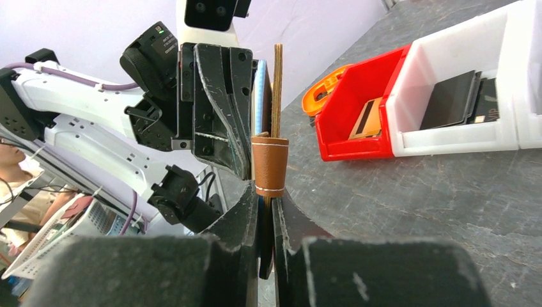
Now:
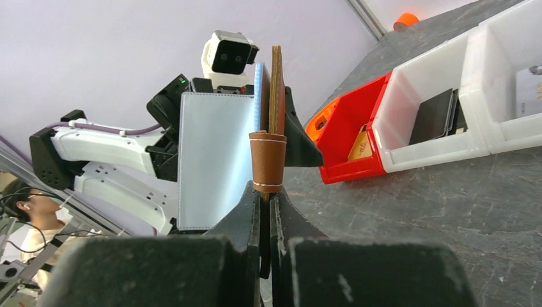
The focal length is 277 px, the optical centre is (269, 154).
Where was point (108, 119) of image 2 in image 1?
[86, 66]
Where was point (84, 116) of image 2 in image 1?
[54, 59]
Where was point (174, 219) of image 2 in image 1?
[156, 185]
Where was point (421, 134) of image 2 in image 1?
[435, 118]
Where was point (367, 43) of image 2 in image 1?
[375, 10]
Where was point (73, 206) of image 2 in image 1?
[45, 159]
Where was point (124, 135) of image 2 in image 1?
[100, 89]
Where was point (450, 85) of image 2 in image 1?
[473, 66]
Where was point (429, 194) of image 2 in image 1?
[437, 184]
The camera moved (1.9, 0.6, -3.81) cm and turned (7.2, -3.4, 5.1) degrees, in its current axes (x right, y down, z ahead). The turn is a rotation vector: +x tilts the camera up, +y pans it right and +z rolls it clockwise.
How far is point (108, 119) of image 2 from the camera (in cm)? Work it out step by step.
In image 1: (86, 66)
Lens distortion: small
With the camera's turn undone = (86, 66) rotated by (-7.2, 3.4, -5.1) degrees = (108, 120)
Disparity in y = 120 - 119 = 1 px, too small to triangulate
Estimated depth ≈ 76.4 cm
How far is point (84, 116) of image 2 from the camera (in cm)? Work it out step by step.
In image 1: (54, 59)
Lens distortion: small
With the camera's turn undone = (54, 59) rotated by (-7.2, 3.4, -5.1) degrees = (79, 117)
Disparity in x = 79 - 84 = -5 px, too small to triangulate
Estimated depth ≈ 49.3 cm
